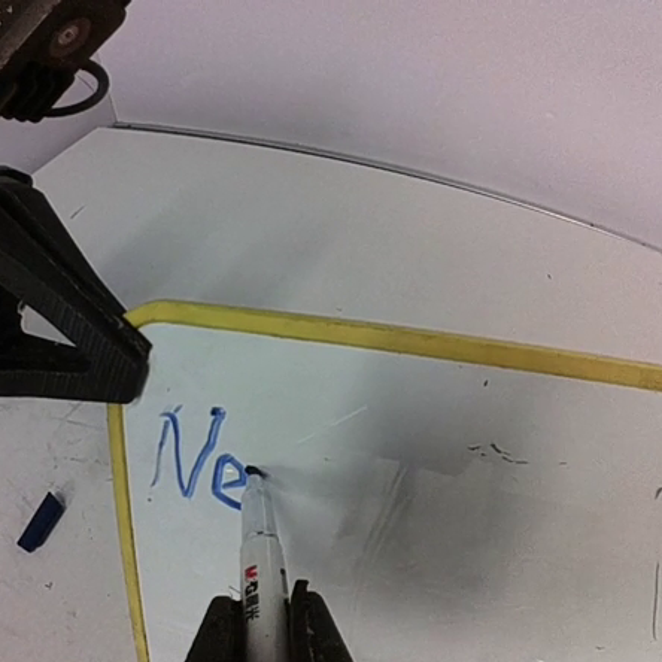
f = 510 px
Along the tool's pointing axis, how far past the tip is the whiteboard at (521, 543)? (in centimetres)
Roughly 2.6 centimetres ahead of the tips.
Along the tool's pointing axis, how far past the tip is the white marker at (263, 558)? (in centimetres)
Roughly 1.4 centimetres ahead of the tips.
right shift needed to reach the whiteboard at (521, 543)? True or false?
true
